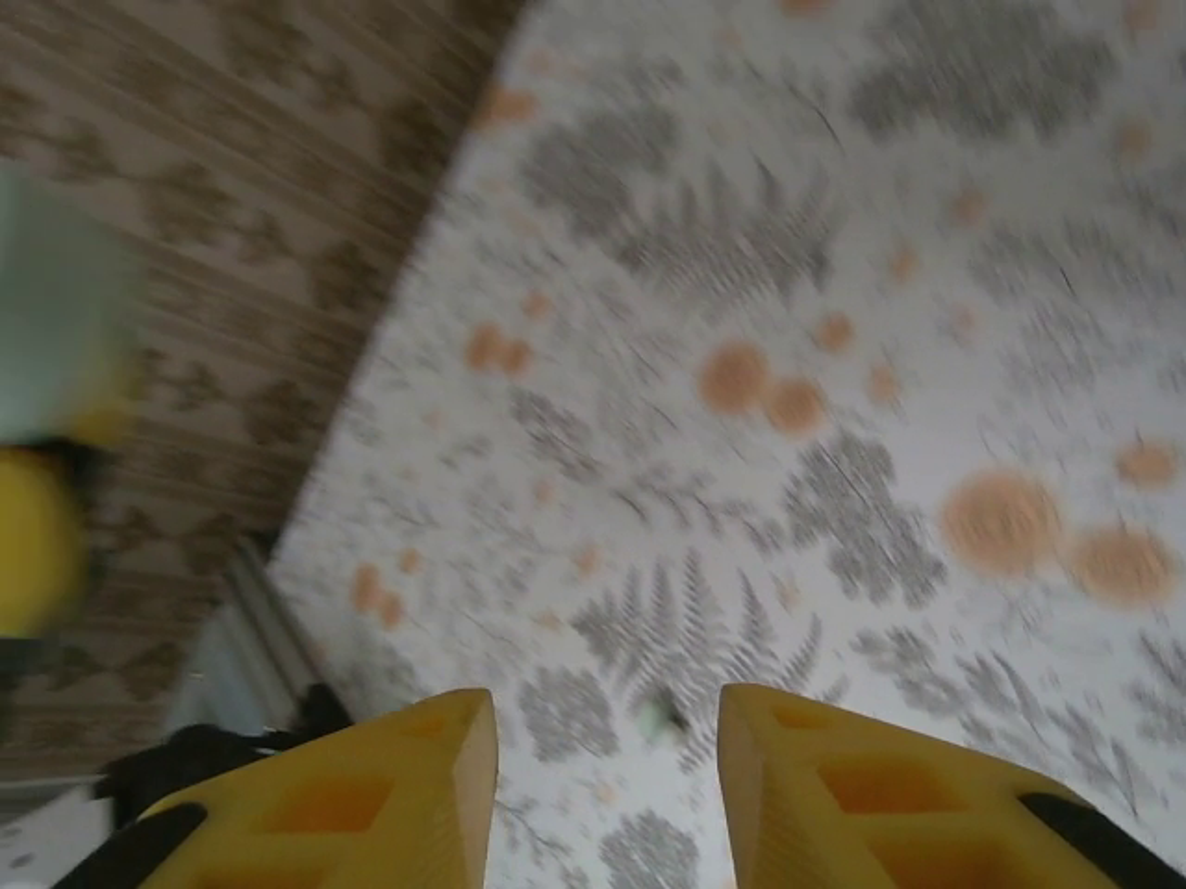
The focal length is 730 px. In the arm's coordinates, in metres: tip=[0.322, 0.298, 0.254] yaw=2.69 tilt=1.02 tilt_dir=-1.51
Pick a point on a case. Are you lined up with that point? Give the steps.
Case: pixel (47, 315)
Where the gripper would land if lowered vertically: (1013, 727)
Gap right in the image ≈ -0.048 m
Gap up in the image ≈ 0.052 m
Image right, in the arm's axes = (cos(yaw), sin(yaw)) = (cos(2.69), sin(2.69)) = (-0.900, 0.436)
Image up, in the arm's axes = (-sin(yaw), cos(yaw)) = (-0.436, -0.900)
Move = gap right × image right + gap up × image up = -0.048 × (-0.900, 0.436) + 0.052 × (-0.436, -0.900) = (0.021, -0.068) m
Target = tip + move = (0.322, 0.298) + (0.021, -0.068) = (0.343, 0.230) m
Length of the move = √(0.021² + (-0.068)²) = 0.071 m
Lined up (within 0.02 m)? 0.071 ≥ 0.02, so no
